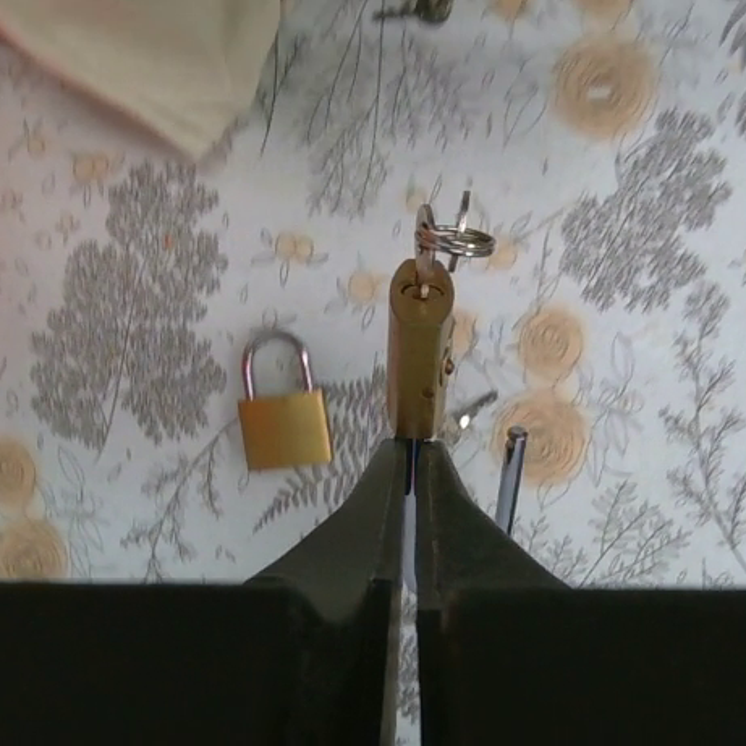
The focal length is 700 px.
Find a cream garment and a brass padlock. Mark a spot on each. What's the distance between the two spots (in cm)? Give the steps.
Cream garment: pixel (151, 34), depth: about 24.2 cm
Brass padlock: pixel (285, 429), depth: about 29.0 cm
Offset in the image plane: about 14.7 cm
Depth offset = 29.0 - 24.2 = 4.8 cm
Distance = sqrt(offset in the image plane^2 + depth offset^2) = sqrt(14.7^2 + 4.8^2) = 15.5 cm
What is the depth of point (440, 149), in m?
0.288
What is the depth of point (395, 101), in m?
0.288
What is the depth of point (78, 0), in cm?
23.2
